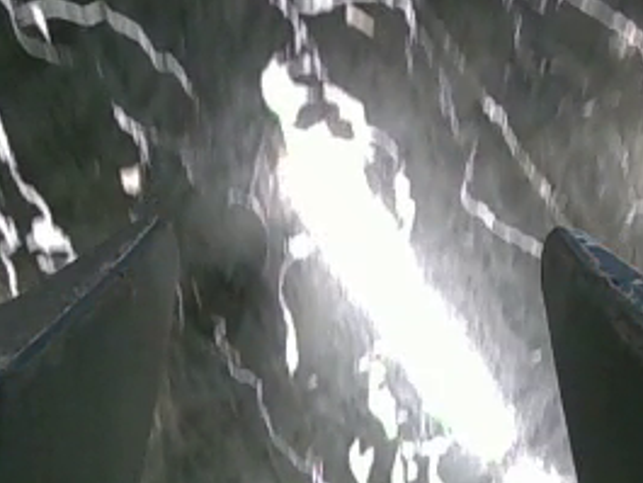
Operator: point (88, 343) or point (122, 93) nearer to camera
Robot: point (88, 343)
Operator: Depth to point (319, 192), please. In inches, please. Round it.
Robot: 12 inches
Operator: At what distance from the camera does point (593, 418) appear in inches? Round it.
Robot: 5 inches
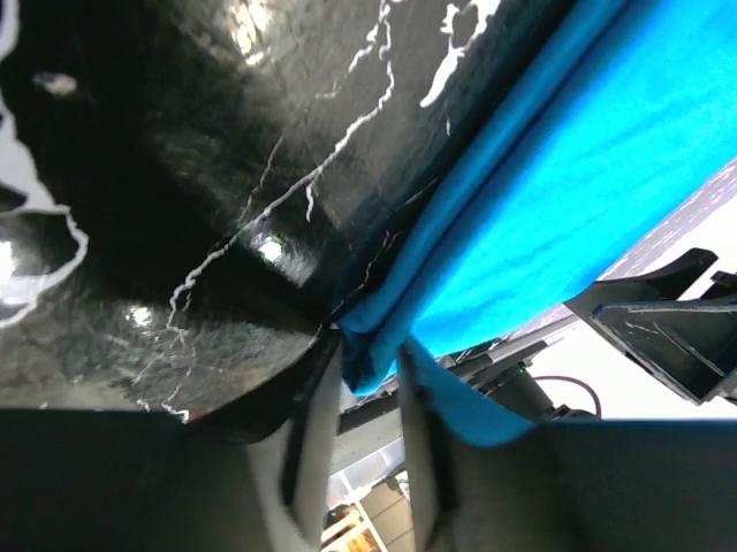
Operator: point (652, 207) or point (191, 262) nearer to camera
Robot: point (191, 262)
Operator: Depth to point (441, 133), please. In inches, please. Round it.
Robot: 4 inches
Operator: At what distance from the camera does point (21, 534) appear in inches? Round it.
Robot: 1 inch
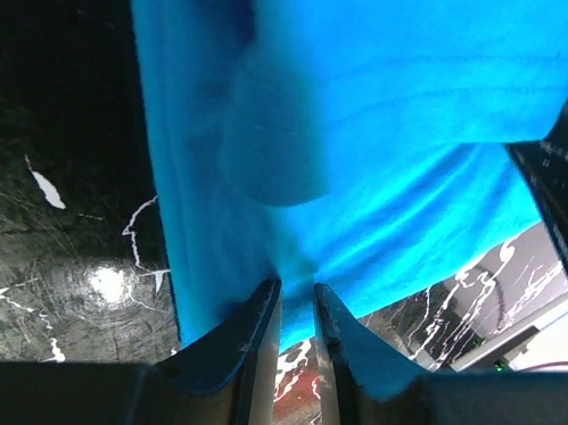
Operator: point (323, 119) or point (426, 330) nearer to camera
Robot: point (323, 119)
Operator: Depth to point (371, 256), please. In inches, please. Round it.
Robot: 6 inches
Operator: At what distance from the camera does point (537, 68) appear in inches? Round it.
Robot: 4 inches
